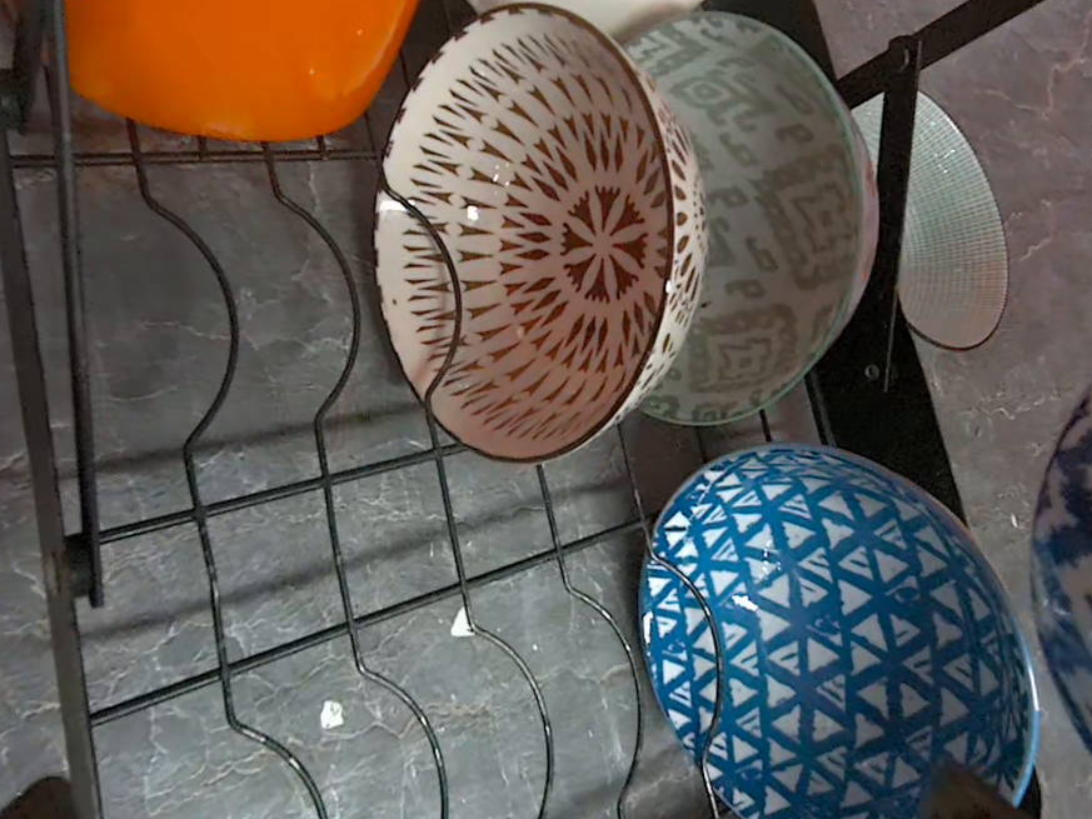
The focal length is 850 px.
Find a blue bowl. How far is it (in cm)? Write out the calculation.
Pixel: (843, 655)
Edges: (691, 758), (979, 550)
Size in pixels = √((979 − 691)² + (758 − 550)²) = 355 px
Physical size ≈ 11.2 cm
Depth = focal length × physical size ÷ size in pixels = 850 × 11.2 ÷ 355 = 26.8 cm
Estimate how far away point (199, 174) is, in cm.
25.8
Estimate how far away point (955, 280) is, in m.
0.384
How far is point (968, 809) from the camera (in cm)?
8.6
